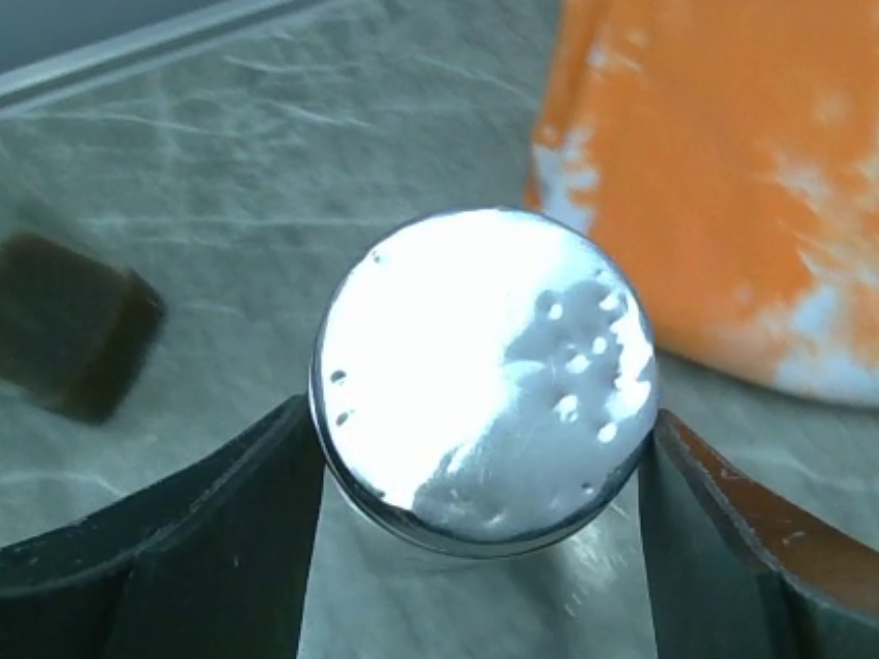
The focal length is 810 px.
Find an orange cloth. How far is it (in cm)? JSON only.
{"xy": [855, 94], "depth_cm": 29.7}
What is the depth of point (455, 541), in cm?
12.3
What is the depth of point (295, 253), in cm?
30.5
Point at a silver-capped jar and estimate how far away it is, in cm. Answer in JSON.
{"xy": [481, 374], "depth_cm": 13.1}
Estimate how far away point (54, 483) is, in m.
0.28
